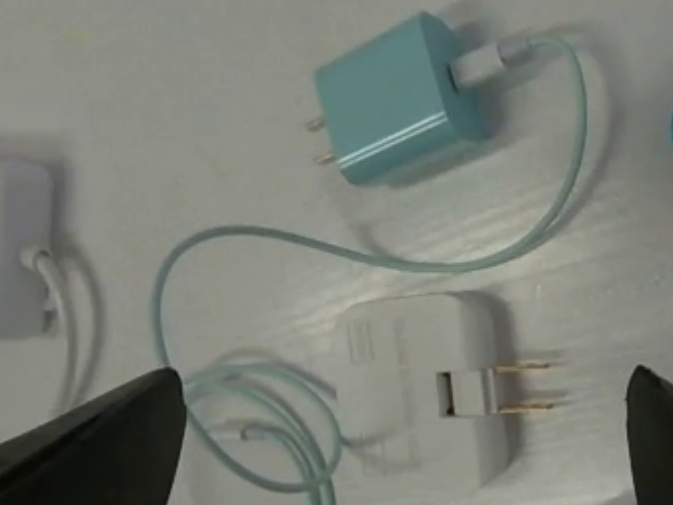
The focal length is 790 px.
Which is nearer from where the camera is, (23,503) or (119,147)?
(23,503)

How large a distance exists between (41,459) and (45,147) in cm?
30.1

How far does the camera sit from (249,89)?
310 millimetres

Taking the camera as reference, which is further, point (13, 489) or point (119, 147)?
point (119, 147)

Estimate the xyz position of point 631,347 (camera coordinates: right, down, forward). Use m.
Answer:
(0.089, 0.029, 0.227)

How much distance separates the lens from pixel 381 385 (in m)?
0.26

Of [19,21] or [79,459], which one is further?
[19,21]

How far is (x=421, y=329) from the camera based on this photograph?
252 mm

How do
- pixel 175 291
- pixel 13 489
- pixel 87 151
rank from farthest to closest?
1. pixel 87 151
2. pixel 175 291
3. pixel 13 489

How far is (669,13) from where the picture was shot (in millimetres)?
222

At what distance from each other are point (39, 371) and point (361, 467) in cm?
18.9

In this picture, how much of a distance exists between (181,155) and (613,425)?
0.20 m

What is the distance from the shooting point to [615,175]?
23.1 cm

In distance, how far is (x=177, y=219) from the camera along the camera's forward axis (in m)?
0.33

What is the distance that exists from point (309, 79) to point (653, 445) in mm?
206

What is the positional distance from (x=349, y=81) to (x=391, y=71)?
0.051ft

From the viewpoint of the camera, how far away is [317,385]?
0.29m

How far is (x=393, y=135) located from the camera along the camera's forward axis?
0.794 feet

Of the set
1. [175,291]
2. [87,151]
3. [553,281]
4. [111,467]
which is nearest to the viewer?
[111,467]

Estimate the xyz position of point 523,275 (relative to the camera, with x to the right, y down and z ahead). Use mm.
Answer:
(60, 7, 247)

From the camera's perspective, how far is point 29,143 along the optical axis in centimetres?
38.5

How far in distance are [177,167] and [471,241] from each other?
0.14m

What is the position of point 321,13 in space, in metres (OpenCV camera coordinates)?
(-0.005, -0.086, 0.291)
